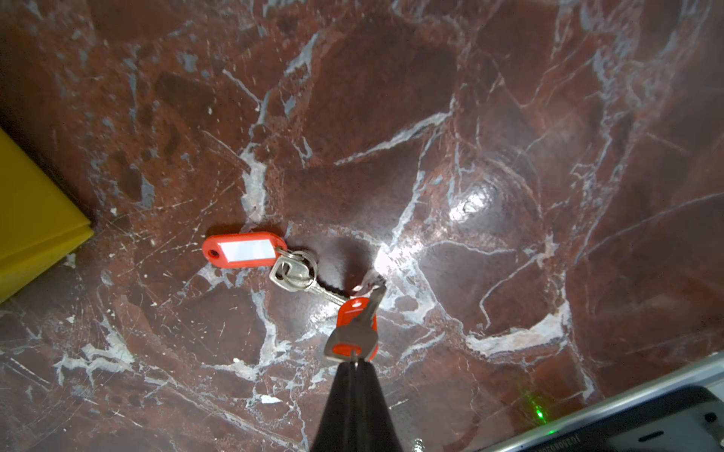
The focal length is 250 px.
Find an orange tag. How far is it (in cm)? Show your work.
Position in the image: (230, 250)
Edge pixels: (203, 252), (287, 247)
Size in the image = sqrt((287 - 203)^2 + (252 - 247)^2) = 84 px
Real size: about 5.0 cm
Depth = focal length * real size / size in the image = 250 * 5.0 / 84 = 14.9 cm
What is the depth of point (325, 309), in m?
0.165
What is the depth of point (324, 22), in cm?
10.8
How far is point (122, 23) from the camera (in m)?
0.112
